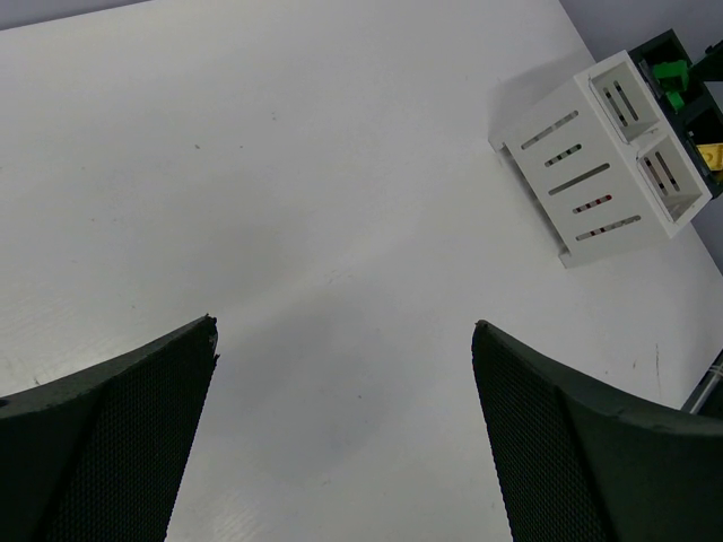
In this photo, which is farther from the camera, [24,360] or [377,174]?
[377,174]

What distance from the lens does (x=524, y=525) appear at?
0.330 ft

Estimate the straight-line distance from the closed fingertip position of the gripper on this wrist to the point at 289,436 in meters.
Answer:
0.259

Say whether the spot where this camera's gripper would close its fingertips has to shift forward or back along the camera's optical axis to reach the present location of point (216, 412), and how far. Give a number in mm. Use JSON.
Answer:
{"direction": "forward", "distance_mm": 205}

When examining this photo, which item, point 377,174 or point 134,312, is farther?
point 377,174

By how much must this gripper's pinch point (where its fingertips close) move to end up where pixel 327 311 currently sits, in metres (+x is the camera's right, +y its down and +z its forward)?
(-0.025, 0.017, 0.261)

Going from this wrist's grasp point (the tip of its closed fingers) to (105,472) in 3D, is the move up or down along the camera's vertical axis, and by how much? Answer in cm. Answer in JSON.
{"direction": "down", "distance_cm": 2.2}

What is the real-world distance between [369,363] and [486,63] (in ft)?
1.375

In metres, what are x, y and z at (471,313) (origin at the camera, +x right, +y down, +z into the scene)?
(0.120, 0.042, 0.474)

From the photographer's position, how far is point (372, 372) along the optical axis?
0.415 meters

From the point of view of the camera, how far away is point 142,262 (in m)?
0.357

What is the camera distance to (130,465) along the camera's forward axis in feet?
0.312

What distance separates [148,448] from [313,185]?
0.353 meters

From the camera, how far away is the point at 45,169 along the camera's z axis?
1.127 feet

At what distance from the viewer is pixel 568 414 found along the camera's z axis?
3.13 inches

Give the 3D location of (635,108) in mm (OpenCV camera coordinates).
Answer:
(303, -181, 481)

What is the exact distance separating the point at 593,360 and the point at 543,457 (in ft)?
1.667

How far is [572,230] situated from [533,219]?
47mm

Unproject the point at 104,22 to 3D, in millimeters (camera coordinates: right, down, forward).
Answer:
(-226, -223, 387)

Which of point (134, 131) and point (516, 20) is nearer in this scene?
point (134, 131)

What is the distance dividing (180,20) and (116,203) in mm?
194

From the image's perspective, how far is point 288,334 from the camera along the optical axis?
391 mm

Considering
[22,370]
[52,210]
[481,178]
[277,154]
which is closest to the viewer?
[22,370]

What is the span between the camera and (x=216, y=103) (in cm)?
41.2

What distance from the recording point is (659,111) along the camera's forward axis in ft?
1.546

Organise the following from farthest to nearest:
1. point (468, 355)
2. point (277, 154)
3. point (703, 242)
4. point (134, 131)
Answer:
point (703, 242), point (468, 355), point (277, 154), point (134, 131)

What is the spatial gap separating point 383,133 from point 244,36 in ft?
0.558
